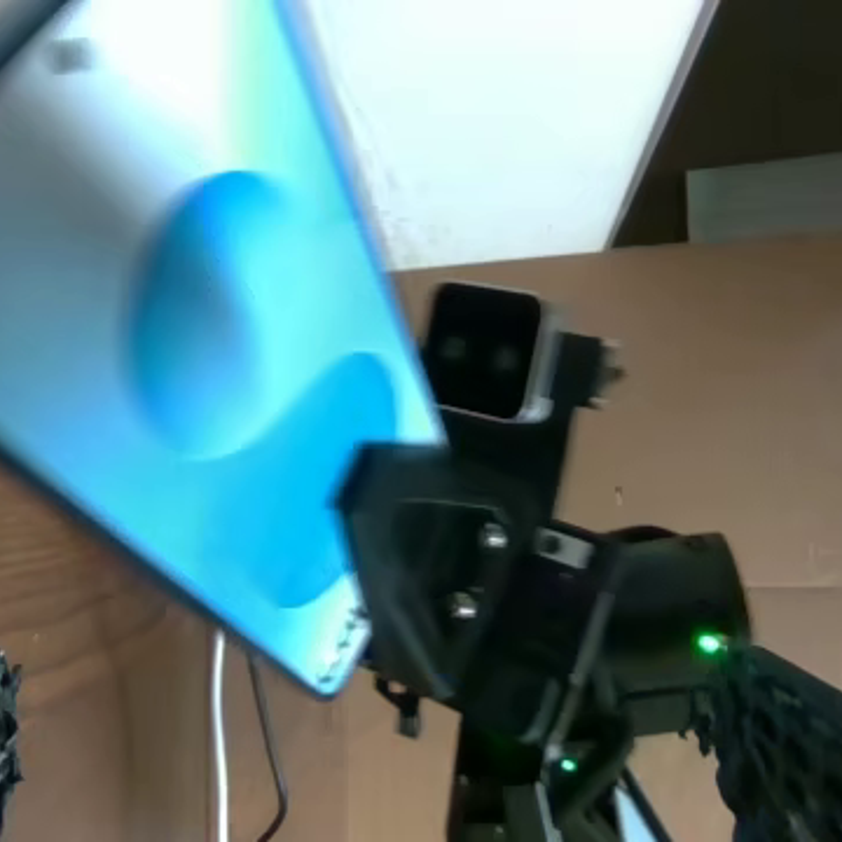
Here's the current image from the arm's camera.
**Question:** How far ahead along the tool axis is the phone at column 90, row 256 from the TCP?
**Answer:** 17 millimetres.

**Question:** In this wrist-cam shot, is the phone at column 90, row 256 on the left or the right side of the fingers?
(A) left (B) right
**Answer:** (A)

